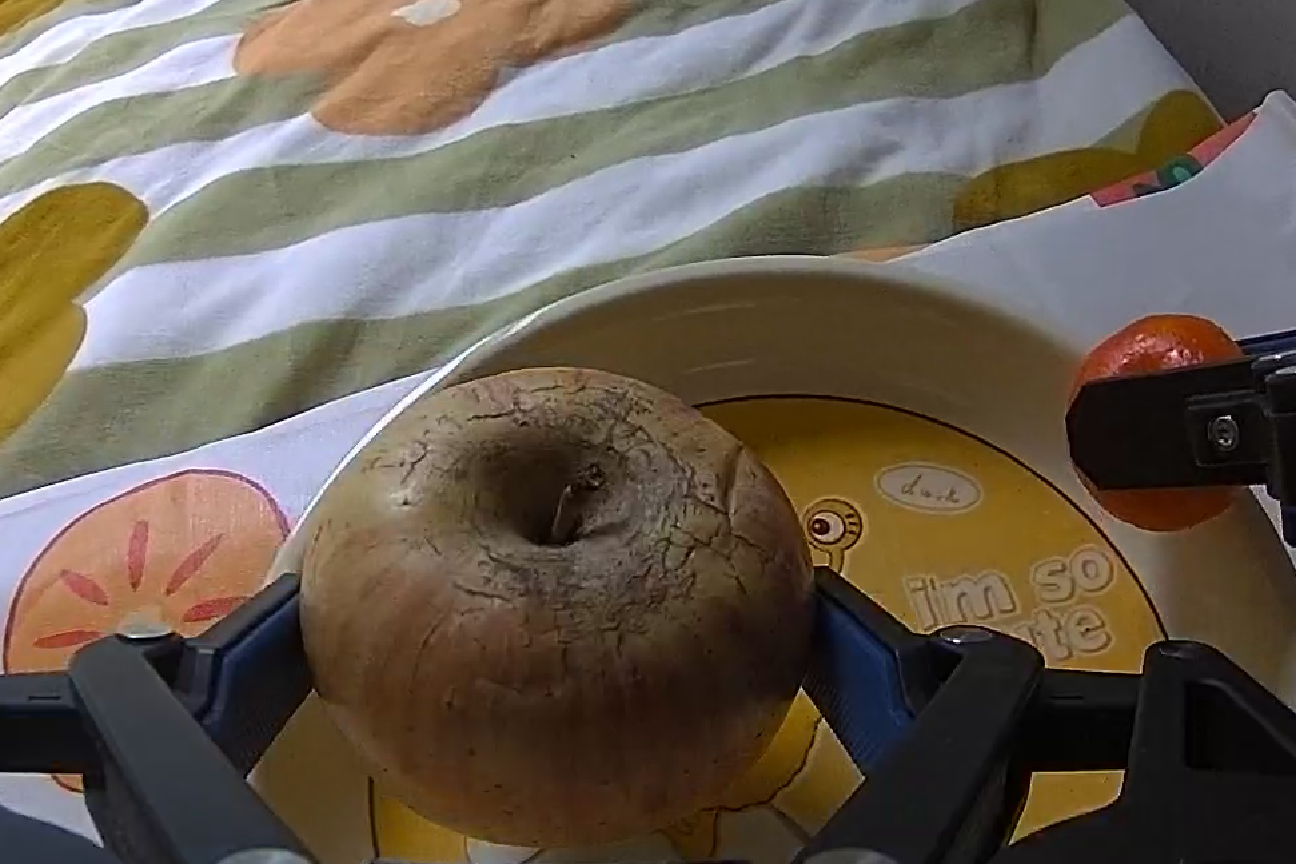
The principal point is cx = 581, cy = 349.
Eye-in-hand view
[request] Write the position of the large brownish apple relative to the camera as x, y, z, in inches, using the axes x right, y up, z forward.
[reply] (0.0, -1.0, 4.4)
